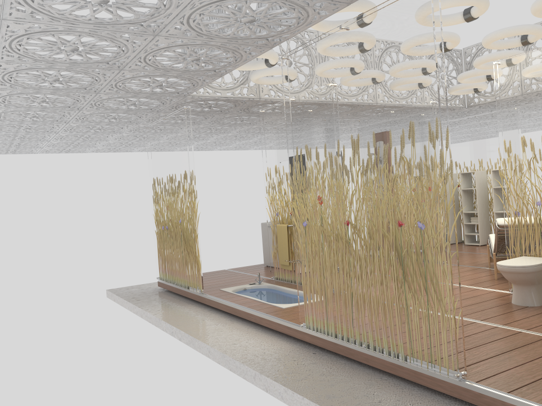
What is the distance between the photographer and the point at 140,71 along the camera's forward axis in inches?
221

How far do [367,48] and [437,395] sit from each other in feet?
8.31

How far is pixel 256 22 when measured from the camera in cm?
433

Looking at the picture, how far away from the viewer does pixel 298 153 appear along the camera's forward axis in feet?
15.1

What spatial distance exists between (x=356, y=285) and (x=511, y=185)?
8.55 ft

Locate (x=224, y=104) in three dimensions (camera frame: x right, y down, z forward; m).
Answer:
(-0.75, -1.58, 7.98)

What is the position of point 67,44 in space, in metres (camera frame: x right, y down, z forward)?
(-1.86, -1.44, 4.51)

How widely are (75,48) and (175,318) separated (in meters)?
3.39

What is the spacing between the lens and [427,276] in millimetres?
3398

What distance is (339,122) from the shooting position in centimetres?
407

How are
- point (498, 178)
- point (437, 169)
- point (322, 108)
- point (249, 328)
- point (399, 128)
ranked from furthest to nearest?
1. point (498, 178)
2. point (249, 328)
3. point (322, 108)
4. point (399, 128)
5. point (437, 169)

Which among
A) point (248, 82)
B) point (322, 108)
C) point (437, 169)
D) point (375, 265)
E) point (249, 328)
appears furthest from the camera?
point (248, 82)

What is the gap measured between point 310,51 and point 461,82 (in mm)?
5237

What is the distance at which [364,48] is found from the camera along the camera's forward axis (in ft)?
12.3

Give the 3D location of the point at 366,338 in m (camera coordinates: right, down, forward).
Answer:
(0.76, 1.08, 3.97)

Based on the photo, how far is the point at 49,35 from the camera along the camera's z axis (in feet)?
13.9

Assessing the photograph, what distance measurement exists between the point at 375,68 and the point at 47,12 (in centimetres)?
250

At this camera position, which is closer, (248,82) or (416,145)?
(416,145)

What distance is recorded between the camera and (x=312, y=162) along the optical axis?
4419 mm

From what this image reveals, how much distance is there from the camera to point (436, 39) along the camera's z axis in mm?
3275

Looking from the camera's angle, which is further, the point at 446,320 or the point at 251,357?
the point at 251,357

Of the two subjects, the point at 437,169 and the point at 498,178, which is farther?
the point at 498,178

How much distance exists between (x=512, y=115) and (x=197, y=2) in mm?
3648
